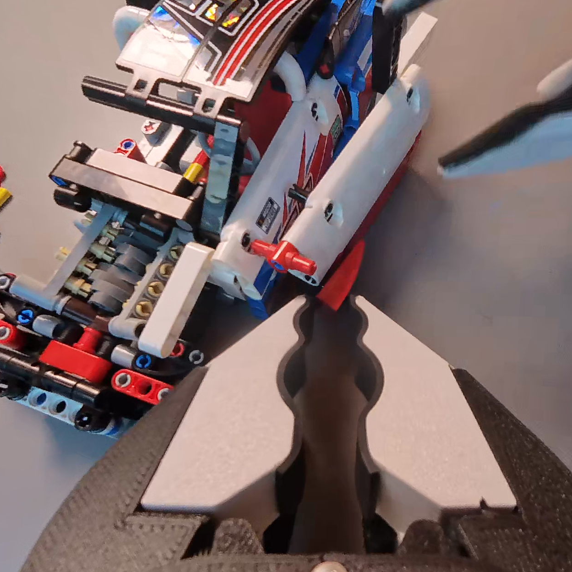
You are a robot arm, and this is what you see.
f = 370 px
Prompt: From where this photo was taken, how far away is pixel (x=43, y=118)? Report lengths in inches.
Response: 9.2 in

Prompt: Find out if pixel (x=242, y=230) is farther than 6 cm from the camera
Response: yes

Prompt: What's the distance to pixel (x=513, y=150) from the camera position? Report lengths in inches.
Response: 3.9 in

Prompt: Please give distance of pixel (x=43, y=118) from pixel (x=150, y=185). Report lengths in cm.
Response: 14.1 cm

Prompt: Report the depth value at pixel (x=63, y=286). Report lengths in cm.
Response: 13.8 cm

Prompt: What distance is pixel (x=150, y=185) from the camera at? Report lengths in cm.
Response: 13.4 cm

